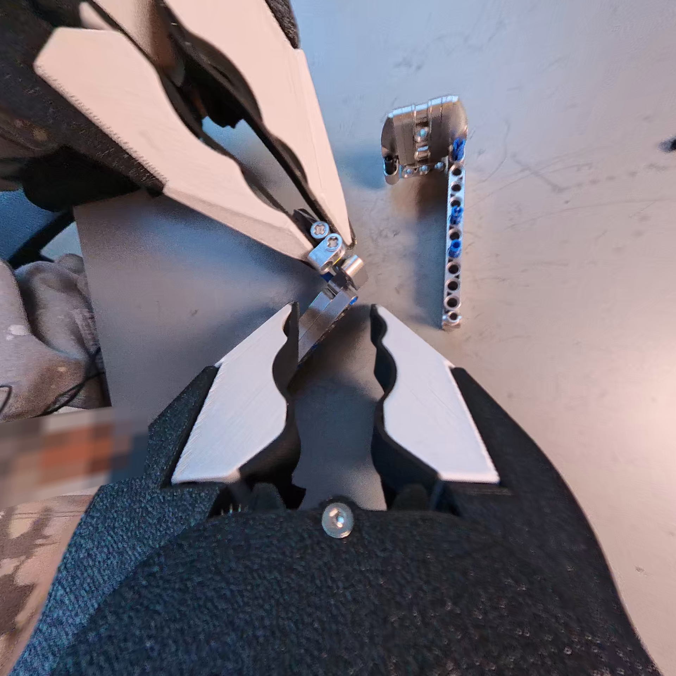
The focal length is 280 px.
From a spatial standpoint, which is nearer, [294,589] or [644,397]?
[294,589]

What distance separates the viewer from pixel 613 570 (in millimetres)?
118

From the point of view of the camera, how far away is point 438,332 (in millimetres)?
148

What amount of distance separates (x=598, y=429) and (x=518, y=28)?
20.6cm

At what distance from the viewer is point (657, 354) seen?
12.1 cm

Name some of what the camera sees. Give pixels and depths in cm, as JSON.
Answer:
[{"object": "round bush", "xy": [353, 270], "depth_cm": 12.0}, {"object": "panel", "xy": [424, 139], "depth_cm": 13.4}]

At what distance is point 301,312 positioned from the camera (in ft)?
0.566

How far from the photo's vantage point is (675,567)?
11.2cm

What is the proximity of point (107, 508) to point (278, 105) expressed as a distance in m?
0.121

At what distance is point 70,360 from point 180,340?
0.086 meters

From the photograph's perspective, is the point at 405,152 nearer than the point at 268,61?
No

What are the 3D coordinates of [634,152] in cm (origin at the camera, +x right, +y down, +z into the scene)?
(13.5, -8.5, 12.9)

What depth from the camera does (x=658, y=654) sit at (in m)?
0.111

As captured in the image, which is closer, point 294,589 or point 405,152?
point 294,589

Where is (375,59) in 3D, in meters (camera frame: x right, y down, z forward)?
(0.023, -0.170, 0.173)

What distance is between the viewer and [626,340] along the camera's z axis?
0.407ft

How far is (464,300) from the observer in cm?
14.6

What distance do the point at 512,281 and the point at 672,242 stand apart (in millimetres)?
63
